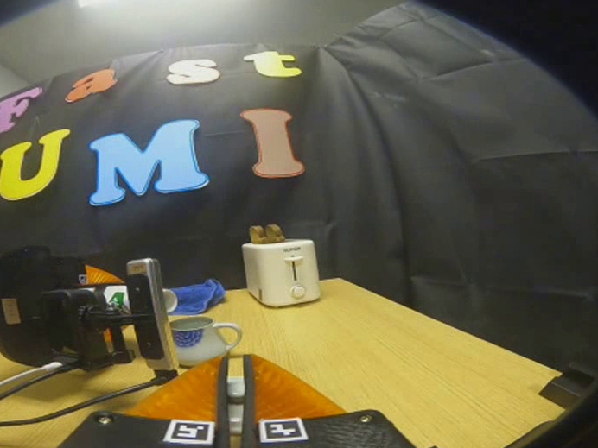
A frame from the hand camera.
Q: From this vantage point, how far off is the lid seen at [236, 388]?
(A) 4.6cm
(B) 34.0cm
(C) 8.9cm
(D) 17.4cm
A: C
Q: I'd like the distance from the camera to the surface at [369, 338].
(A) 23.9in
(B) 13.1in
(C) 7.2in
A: B
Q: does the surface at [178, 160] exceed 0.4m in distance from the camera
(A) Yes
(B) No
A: A
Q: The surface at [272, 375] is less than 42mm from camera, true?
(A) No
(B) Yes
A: A
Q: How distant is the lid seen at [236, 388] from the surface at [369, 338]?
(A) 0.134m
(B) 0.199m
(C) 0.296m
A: C
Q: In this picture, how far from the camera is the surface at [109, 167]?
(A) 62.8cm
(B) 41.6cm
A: A
